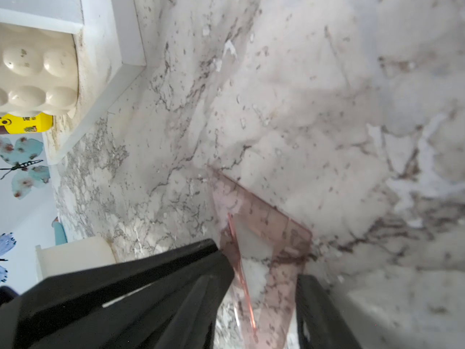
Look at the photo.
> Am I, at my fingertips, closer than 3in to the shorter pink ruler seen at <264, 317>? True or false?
true
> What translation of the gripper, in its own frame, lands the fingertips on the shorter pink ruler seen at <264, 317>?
right 0.2in, down 1.3in, forward 0.4in
